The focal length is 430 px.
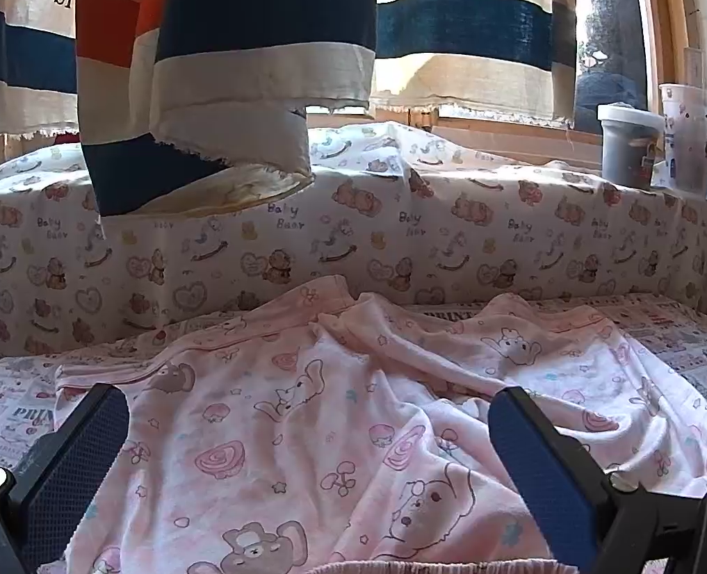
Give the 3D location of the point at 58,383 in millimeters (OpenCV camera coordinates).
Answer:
(-233, 82, 276)

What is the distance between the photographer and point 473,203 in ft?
1.34

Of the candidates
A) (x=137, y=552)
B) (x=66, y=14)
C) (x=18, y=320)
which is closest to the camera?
(x=137, y=552)

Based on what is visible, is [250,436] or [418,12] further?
[418,12]

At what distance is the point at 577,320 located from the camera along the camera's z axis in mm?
419

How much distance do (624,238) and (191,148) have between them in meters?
0.50

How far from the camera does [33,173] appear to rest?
373mm

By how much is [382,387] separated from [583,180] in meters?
0.37

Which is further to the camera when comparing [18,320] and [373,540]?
[18,320]

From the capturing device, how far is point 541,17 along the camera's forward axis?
1.044 feet

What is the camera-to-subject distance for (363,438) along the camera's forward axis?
23.4cm

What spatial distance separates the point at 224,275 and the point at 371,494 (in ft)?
0.91

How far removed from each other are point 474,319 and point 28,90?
18.44 inches

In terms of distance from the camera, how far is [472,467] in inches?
8.32

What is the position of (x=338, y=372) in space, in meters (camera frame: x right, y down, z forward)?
(-0.010, 0.060, 0.296)

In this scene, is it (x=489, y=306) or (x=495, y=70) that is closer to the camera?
(x=495, y=70)

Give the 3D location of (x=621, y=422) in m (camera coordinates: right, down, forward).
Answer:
(0.194, 0.097, 0.250)

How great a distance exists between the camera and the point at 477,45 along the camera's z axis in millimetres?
321

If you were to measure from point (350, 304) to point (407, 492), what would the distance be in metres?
0.23

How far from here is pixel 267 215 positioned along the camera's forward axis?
39.0cm

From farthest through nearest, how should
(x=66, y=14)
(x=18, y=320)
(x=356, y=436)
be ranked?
1. (x=18, y=320)
2. (x=66, y=14)
3. (x=356, y=436)

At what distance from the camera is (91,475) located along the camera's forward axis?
0.08 meters

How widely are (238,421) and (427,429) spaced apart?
0.12m
